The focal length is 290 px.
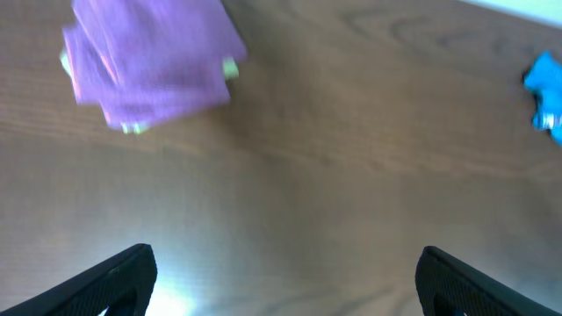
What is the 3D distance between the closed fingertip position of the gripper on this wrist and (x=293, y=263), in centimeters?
31.6

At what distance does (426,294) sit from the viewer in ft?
0.29

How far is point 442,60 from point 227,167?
0.44m

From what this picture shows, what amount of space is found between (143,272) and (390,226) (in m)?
0.42

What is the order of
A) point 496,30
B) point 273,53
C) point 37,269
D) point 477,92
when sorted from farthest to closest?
point 496,30, point 477,92, point 273,53, point 37,269

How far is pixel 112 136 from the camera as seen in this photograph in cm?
34.9

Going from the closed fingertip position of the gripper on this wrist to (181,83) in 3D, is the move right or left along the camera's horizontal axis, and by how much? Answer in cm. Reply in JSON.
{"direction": "left", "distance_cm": 11.3}

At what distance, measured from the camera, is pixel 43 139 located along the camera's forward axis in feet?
1.08

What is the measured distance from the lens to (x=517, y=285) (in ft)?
1.64

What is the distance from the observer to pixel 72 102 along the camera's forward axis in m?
0.34

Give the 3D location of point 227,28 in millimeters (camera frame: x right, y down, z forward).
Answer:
(-67, -157, 343)

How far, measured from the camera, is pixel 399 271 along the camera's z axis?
436 mm

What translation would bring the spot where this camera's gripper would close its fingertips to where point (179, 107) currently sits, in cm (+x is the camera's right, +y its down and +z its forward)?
(-12.0, -9.3, 23.8)

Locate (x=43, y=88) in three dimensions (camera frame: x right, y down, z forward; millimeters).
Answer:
(-285, -84, 336)

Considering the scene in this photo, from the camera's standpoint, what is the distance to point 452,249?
0.47 meters

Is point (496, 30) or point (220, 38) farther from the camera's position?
point (496, 30)

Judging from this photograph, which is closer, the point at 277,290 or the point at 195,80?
the point at 195,80

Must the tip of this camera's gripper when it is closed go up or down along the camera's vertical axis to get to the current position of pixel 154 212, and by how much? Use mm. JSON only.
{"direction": "down", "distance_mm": 33}

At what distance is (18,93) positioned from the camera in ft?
1.08

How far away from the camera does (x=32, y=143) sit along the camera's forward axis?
1.067 feet

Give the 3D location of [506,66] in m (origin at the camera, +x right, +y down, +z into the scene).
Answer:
(0.453, -0.187, 0.572)

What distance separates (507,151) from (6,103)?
778mm

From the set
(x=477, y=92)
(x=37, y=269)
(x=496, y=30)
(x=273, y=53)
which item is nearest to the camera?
(x=37, y=269)

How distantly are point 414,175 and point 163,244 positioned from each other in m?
0.39

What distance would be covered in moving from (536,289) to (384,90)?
452 mm

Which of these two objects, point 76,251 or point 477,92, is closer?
point 76,251

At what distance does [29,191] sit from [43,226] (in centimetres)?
4.2
